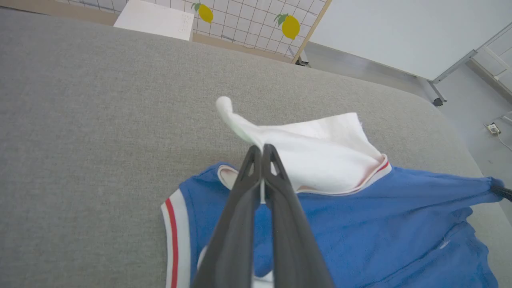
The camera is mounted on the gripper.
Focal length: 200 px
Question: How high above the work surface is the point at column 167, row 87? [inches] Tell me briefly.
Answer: It's 0.0 inches up.

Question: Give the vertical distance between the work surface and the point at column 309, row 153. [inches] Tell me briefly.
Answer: Its height is 3.9 inches.

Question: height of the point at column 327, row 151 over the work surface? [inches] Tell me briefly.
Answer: Its height is 3.9 inches.

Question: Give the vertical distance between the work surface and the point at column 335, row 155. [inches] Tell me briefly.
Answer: It's 3.8 inches up.

